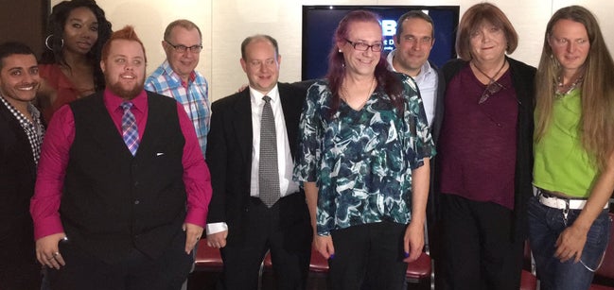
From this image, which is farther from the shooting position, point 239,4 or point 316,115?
point 239,4

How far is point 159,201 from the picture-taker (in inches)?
92.3

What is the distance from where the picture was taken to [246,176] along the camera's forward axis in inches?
104

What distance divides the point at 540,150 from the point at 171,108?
154 cm

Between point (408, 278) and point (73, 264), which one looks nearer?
point (73, 264)

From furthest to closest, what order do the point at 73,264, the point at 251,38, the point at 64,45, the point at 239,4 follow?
1. the point at 239,4
2. the point at 64,45
3. the point at 251,38
4. the point at 73,264

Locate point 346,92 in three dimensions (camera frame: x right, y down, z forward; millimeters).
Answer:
(154, -206, 2318)

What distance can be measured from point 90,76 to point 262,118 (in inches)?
43.9

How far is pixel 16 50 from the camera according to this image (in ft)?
8.45

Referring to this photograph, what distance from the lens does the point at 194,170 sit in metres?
2.47

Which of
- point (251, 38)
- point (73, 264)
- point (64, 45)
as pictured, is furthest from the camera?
point (64, 45)

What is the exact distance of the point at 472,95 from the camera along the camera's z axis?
103 inches

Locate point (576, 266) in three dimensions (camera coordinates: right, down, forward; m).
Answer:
(1.08, 0.49, 2.42)

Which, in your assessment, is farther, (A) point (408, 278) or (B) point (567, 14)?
(A) point (408, 278)

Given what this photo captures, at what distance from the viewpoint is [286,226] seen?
8.80ft

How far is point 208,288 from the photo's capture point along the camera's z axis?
3.83 m

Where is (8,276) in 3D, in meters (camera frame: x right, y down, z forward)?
(-1.23, 0.54, 2.44)

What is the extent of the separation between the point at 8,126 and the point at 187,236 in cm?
87

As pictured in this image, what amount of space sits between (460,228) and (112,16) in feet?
12.7

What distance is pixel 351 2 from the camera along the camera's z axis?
17.1 feet

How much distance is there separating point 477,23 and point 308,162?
978 millimetres

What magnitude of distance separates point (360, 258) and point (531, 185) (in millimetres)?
834

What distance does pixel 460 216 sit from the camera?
2.65 metres
